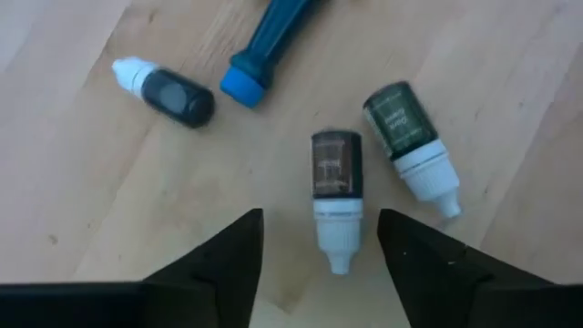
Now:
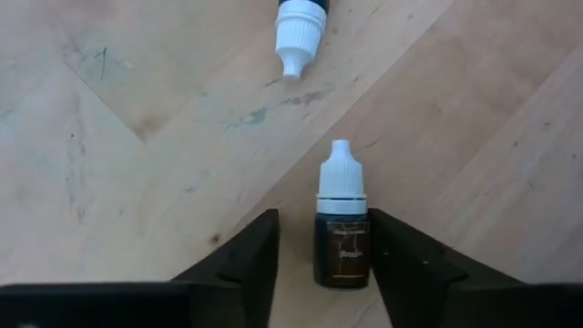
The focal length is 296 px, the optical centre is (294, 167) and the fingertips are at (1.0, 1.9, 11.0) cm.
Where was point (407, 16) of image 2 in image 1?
[518, 105]
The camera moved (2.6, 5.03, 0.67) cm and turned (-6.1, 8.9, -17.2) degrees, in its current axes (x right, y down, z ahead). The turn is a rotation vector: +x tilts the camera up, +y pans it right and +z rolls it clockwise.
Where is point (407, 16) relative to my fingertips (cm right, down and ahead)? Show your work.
Same point in image 1: (518, 105)
Lens distortion: small
Without the rotation = (518, 105) rotated by (6.1, -8.9, 17.2) degrees = (468, 137)
Shift in y = 137 - 16 = 121 px
Pixels from centre = 137 - 167 = -30 px
Depth = (focal length * move down - pixels from centre * move ahead) / shift = (296 * 5.03 - (-30) * 0.67) / 121 = (1488.88 - (-20.1)) / 121 = 1508.98 / 121 = 12.5 cm
Right of the camera = (x - centre x) * depth / focal length = (407 - 294) * 12.5 / 296 = 4.8 cm
Down from the camera = (y - centre y) * depth / focal length = (16 - 167) * 12.5 / 296 = -6.4 cm
From the fingertips = (right, down, depth) - fingertips = (4.8, -6.4, 12.5) - (1.0, 1.9, 11.0) = (3.8, -8.3, 1.5) cm
If I closed now, would that point be between the fingertips? no
